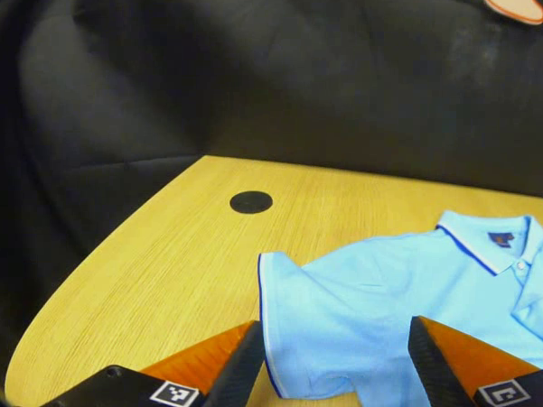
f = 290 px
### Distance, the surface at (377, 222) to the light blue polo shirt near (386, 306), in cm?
12 cm

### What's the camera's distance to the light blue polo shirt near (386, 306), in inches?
8 in

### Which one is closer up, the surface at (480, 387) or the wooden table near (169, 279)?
the surface at (480, 387)

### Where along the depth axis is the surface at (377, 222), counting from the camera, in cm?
30 cm

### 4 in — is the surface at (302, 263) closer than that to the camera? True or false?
false

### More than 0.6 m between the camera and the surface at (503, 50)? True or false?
false

